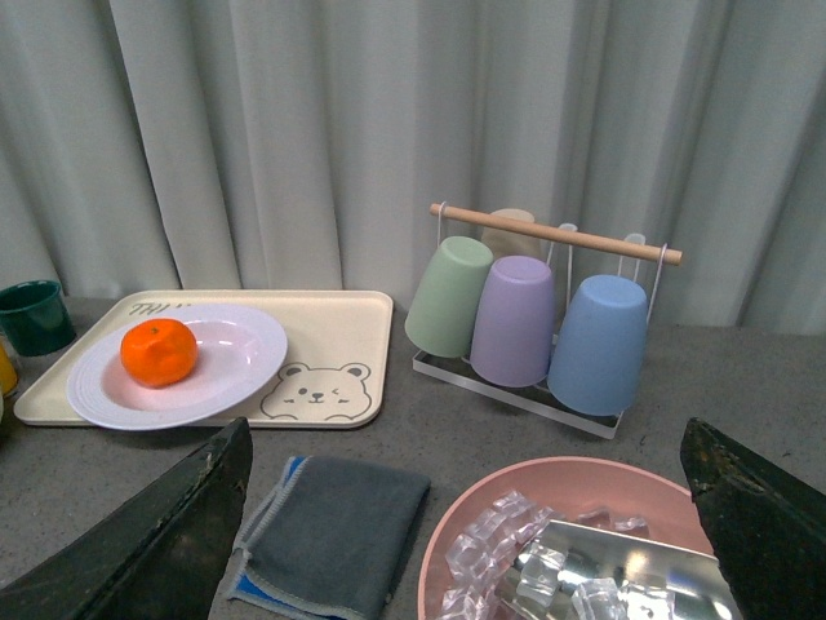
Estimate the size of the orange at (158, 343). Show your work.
Actual span ≈ 7.5 cm
Endpoints: (158, 318), (158, 386)
Apparent span = 386 - 318 = 68 px
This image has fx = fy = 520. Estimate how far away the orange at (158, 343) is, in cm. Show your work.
Distance = focal length · actual span / apparent span = 520 · 7.5 / 68 = 57.4 cm
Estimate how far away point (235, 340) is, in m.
0.63
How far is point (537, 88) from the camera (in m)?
0.57
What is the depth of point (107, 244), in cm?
70.2
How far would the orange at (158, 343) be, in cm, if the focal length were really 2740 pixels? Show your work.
Distance = focal length · actual span / apparent span = 2740 · 7.5 / 68 = 302.2 cm
